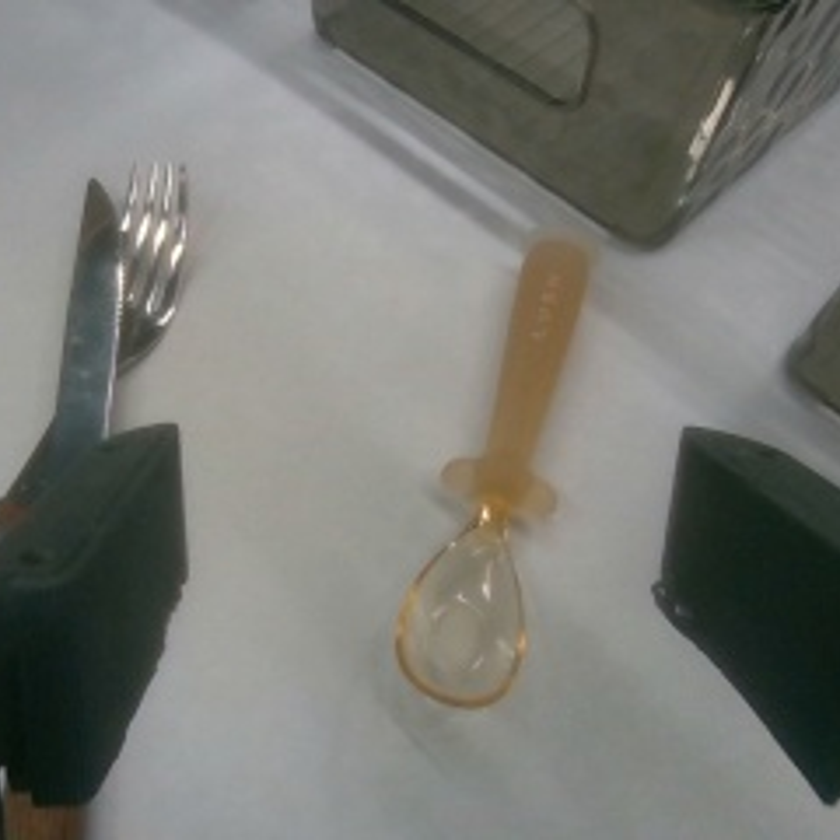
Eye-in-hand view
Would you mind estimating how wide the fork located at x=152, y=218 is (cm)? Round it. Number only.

2

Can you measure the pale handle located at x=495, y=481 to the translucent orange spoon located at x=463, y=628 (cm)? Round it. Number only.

3

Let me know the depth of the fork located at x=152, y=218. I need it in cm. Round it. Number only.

23

